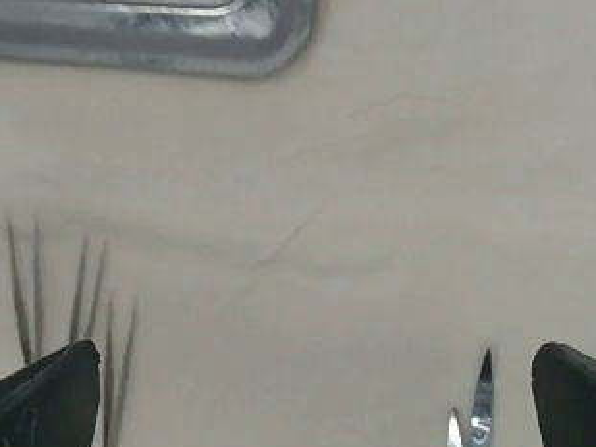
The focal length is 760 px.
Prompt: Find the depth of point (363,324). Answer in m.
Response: Roughly 0.391 m.

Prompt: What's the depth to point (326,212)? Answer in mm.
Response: It's 395 mm away.

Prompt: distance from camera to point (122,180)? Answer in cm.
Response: It's roughly 43.3 cm from the lens.

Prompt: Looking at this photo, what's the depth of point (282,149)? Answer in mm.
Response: Its depth is about 402 mm.

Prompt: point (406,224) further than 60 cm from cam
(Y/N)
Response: N

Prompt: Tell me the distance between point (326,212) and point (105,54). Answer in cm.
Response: I'd say 15.6 cm.

